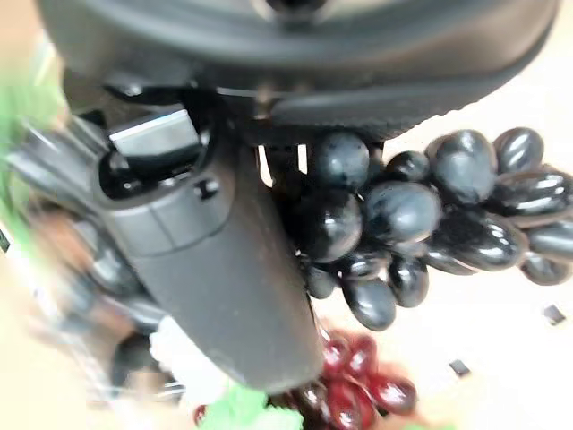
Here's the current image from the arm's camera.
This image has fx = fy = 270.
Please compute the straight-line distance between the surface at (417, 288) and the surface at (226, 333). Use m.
~0.073 m
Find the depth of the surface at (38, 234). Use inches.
~6.9 in
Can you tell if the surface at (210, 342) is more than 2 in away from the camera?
yes
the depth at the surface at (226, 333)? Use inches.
~2.7 in
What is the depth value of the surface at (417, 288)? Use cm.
~10.1 cm
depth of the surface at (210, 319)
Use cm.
~6.5 cm
